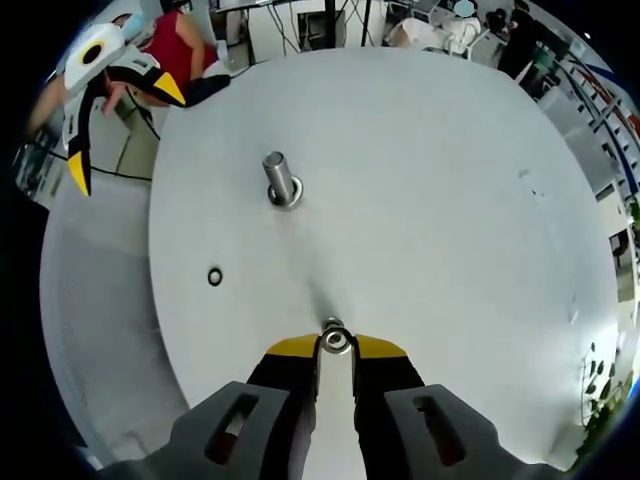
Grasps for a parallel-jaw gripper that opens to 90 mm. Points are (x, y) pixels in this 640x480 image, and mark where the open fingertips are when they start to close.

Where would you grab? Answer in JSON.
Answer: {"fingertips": [[260, 188], [302, 173]]}

